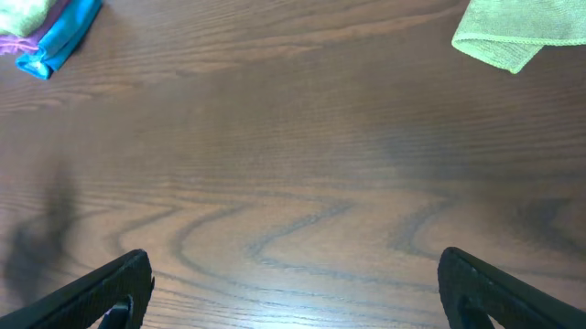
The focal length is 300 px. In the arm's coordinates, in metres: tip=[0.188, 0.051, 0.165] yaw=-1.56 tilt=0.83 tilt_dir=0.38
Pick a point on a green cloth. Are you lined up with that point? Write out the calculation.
Green cloth: at (507, 27)
Spot straight below the gripper: (367, 268)
Gap right in the picture ≈ 0.139 m
Gap up in the picture ≈ 0.203 m
Picture right, in the arm's axes = (cos(yaw), sin(yaw)) = (cos(-1.56), sin(-1.56)) = (0.011, -1.000)
Picture up, in the arm's axes = (-sin(yaw), cos(yaw)) = (1.000, 0.011)
Move = gap right * picture right + gap up * picture up = 0.139 * (0.011, -1.000) + 0.203 * (1.000, 0.011) = (0.205, -0.137) m
New position = tip + move = (0.188, 0.051) + (0.205, -0.137) = (0.393, -0.086) m
Distance to move = sqrt(0.205^2 + (-0.137)^2) = 0.247 m
Lined up (within 0.02 m)? 0.247 >= 0.02, so no
